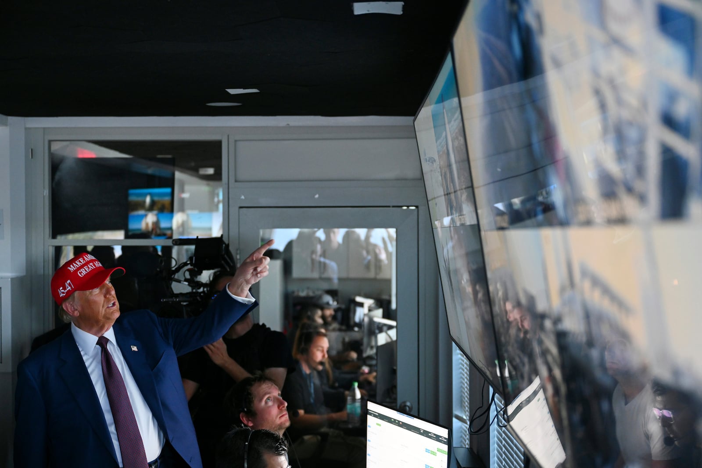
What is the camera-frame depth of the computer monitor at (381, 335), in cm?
336.1
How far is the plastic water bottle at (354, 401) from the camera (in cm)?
336.7
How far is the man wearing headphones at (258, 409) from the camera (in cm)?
240.8
